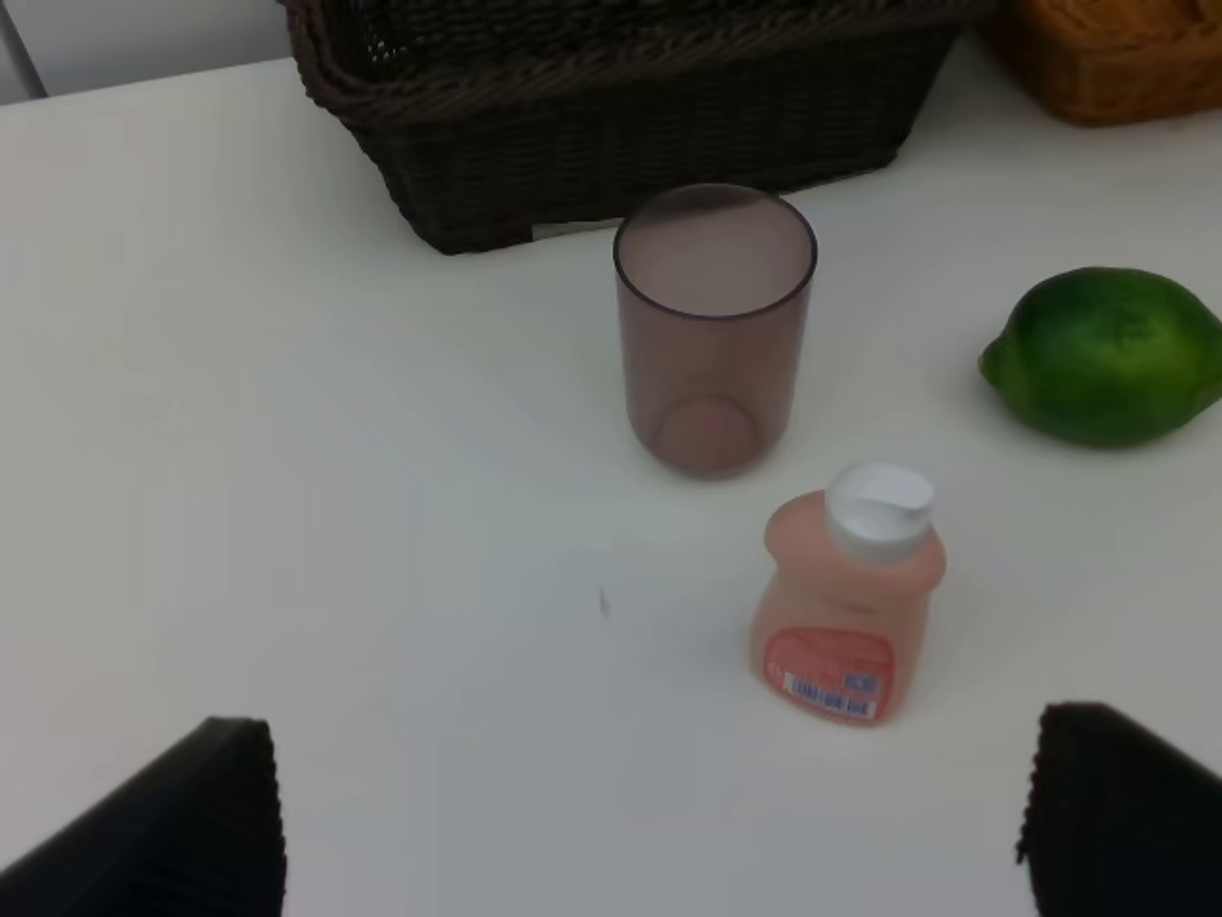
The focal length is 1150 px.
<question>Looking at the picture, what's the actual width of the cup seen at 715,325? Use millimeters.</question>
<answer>63 mm</answer>
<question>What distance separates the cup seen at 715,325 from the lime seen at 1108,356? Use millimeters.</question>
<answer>154 mm</answer>
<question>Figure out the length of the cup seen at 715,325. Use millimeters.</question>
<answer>114 mm</answer>
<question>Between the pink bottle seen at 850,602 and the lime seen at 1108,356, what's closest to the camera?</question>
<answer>the pink bottle</answer>
